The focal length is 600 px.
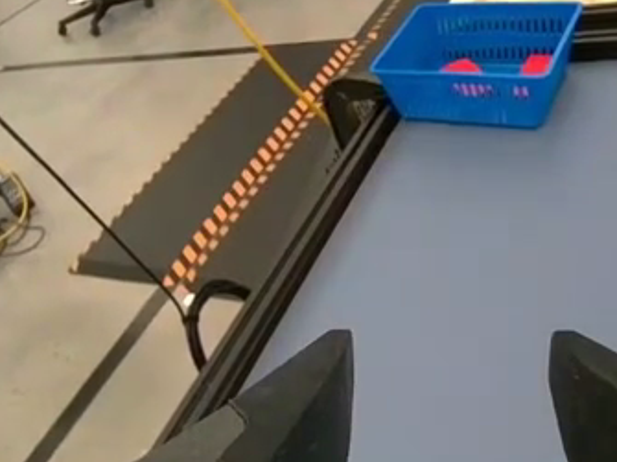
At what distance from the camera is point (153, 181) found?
2417 millimetres

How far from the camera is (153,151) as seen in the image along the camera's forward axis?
2617 mm

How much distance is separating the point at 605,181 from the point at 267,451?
39.4 centimetres

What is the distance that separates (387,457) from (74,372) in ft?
5.389

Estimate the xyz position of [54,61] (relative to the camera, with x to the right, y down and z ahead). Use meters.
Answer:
(-1.528, -1.030, 3.945)

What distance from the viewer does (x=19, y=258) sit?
92.96 inches

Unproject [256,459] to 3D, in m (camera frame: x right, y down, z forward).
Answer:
(-0.005, 0.024, 0.063)

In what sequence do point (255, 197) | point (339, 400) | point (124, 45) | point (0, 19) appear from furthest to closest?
point (0, 19) > point (124, 45) > point (255, 197) > point (339, 400)

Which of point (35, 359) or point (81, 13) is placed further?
point (81, 13)

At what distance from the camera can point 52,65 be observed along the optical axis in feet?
12.800

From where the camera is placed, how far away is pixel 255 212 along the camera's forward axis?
6.586 feet

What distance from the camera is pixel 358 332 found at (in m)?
0.379

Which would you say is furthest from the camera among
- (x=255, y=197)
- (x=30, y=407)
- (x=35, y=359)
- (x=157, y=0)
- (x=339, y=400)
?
(x=157, y=0)

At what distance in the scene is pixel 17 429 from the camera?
1.689 meters

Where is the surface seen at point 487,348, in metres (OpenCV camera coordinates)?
(0.104, 0.068, 0.332)

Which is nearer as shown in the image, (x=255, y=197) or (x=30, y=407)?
(x=30, y=407)

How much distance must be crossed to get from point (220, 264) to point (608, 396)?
1824 mm

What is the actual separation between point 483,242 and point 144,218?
77.64 inches

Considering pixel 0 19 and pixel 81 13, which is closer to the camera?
pixel 81 13

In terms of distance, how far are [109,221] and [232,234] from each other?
59.7 centimetres

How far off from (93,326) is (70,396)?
252mm

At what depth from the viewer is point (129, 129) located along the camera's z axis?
9.361ft

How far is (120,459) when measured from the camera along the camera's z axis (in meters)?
1.472
